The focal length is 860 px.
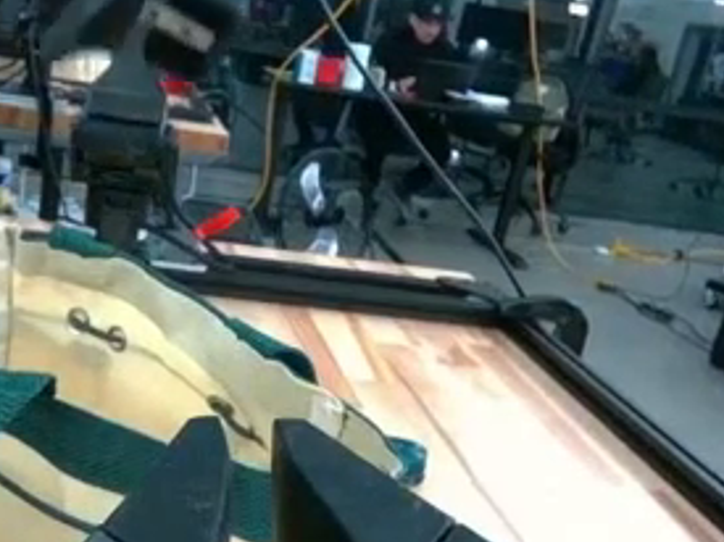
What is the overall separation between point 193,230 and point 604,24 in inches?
176.48

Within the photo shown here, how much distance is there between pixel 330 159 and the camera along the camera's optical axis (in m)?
3.961

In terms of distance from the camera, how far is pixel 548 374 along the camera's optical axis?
0.743m

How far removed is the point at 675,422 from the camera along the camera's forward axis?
3.082 metres

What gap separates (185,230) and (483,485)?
38.4 centimetres

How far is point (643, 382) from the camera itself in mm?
3394

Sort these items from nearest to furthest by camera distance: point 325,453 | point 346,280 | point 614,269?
point 325,453 < point 346,280 < point 614,269

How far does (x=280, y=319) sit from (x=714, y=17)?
4.830 metres

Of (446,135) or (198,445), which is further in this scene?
(446,135)

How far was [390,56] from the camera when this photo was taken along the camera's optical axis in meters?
4.401

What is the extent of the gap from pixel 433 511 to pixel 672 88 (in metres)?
5.272

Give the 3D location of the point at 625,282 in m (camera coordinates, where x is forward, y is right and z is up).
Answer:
(4.633, 1.271, -0.068)

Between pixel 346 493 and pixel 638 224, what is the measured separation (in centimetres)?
529.5

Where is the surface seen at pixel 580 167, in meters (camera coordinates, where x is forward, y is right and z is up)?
(5.018, 1.139, 0.553)

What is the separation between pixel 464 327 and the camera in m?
0.815

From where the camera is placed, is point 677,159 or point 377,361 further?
point 677,159

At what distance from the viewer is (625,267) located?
4.877m

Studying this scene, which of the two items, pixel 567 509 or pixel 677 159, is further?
pixel 677 159

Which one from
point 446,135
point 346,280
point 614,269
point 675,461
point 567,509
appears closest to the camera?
point 567,509

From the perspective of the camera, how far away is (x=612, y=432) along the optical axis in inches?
25.69

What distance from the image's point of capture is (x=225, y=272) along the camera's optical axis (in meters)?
0.763

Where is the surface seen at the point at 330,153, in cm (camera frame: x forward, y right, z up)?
(388.0, -15.5, 51.3)

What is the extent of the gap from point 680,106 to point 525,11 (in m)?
1.016
